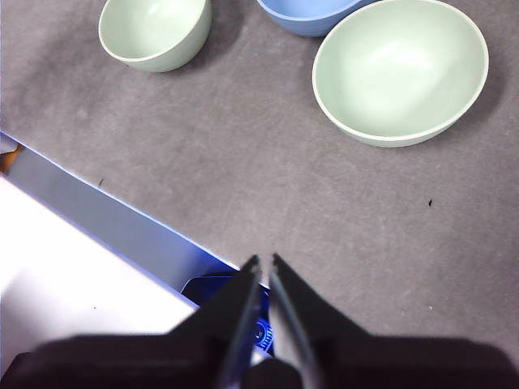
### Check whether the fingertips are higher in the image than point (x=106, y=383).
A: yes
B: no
A

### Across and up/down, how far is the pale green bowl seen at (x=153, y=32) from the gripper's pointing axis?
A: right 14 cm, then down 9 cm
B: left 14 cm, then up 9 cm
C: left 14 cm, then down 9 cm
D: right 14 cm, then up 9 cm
B

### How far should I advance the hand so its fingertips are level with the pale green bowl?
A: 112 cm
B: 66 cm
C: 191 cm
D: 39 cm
D

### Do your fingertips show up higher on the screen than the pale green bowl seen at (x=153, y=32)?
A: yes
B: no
B

